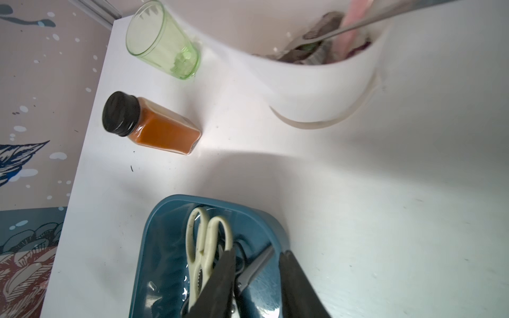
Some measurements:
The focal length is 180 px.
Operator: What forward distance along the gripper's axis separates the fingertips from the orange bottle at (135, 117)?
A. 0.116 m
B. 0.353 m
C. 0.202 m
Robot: A
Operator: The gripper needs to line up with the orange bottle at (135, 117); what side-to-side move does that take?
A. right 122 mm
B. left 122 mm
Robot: B
